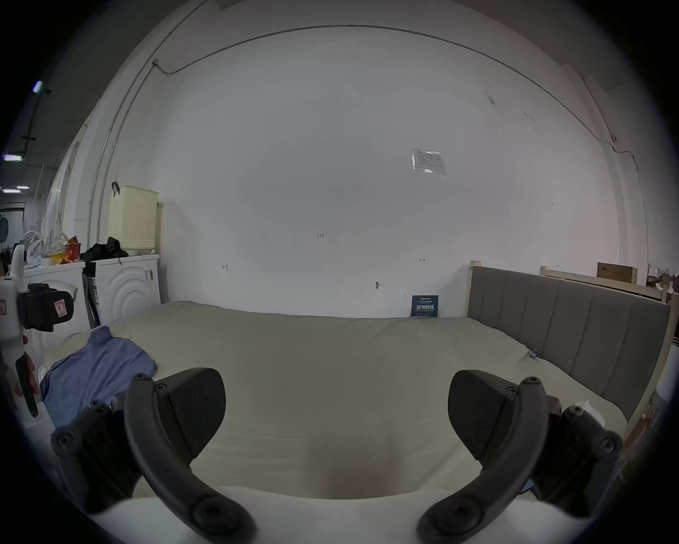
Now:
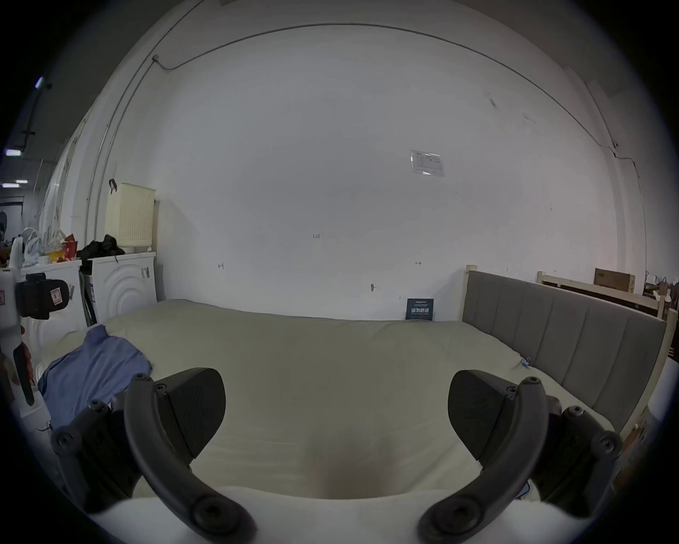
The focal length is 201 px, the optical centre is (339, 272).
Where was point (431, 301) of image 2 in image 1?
[435, 297]
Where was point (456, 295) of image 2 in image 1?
[461, 292]
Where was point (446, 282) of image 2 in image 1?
[450, 279]
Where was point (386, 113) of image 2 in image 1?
[386, 112]
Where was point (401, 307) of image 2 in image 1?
[406, 304]
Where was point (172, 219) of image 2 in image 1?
[175, 222]
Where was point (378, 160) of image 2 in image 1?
[380, 158]
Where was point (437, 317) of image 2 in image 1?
[443, 313]
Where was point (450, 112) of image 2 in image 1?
[449, 110]
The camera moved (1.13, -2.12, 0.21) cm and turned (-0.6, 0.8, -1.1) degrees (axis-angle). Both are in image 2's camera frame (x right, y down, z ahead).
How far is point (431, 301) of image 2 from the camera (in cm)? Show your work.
In image 1: (435, 297)
Lens distortion: too large to triangulate
Estimated depth ≈ 116.0 cm
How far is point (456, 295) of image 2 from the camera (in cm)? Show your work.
In image 1: (461, 292)
Lens distortion: too large to triangulate
Estimated depth ≈ 115.3 cm
